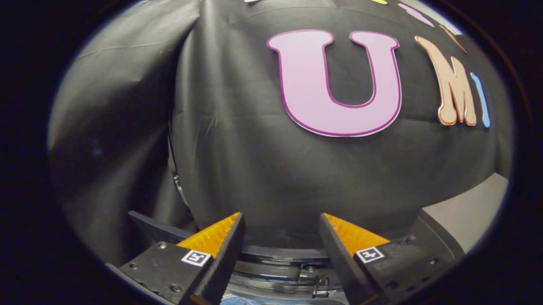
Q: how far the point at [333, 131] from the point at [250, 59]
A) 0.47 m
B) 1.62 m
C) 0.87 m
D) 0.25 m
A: D)
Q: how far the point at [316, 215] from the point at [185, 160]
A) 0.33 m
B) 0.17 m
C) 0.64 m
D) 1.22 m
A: A)
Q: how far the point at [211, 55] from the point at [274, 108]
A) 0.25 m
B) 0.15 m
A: A)
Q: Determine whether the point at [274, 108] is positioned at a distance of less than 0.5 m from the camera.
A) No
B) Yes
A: B)
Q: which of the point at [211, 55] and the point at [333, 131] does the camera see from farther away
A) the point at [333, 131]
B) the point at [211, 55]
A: B)
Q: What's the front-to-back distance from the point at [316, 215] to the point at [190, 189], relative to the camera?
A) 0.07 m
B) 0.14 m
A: A)
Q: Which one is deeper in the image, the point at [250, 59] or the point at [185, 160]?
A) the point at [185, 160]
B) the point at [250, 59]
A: A)
